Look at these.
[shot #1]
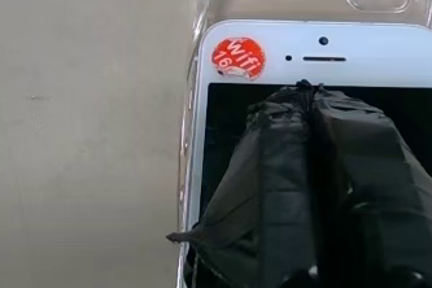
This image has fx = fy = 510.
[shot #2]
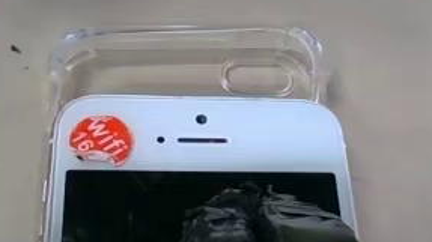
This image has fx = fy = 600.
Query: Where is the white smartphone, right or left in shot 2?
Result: left
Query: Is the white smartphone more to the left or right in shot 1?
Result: right
